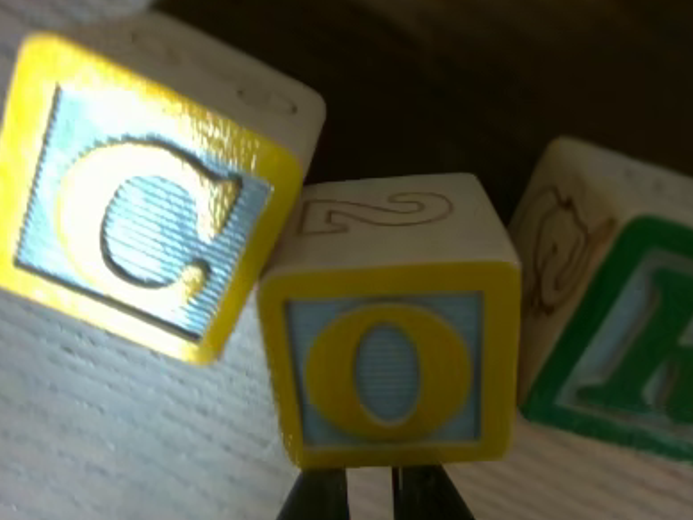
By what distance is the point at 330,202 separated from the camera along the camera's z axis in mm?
80

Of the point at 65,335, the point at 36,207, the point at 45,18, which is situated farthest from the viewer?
the point at 65,335

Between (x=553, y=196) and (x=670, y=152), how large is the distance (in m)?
0.023

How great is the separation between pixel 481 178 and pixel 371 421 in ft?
0.135

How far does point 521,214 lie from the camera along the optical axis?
88 millimetres

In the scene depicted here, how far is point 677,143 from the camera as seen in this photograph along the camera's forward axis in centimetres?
8.5

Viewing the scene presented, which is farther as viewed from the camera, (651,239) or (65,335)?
(65,335)

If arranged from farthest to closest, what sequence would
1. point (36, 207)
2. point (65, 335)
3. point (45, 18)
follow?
point (65, 335) > point (45, 18) > point (36, 207)

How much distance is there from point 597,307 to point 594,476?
6.6 cm

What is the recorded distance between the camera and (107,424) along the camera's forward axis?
4.50 inches

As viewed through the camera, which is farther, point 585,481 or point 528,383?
point 585,481

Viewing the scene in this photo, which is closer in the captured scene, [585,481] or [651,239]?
[651,239]

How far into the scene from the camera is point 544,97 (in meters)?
0.083

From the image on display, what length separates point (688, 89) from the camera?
0.082m

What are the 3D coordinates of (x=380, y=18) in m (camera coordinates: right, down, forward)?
(0.005, -0.033, 0.080)

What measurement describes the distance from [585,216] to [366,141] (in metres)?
0.034

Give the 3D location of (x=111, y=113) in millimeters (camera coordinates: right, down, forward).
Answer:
(-23, -14, 56)

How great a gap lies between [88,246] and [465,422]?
0.157ft

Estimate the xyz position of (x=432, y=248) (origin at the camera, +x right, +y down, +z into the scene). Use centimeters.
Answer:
(1.0, -0.1, 6.5)

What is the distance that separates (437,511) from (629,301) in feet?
0.106

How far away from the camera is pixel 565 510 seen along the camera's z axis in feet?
0.391

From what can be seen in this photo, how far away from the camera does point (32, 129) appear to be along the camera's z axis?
57 mm

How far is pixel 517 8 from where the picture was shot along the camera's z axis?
7.8 cm
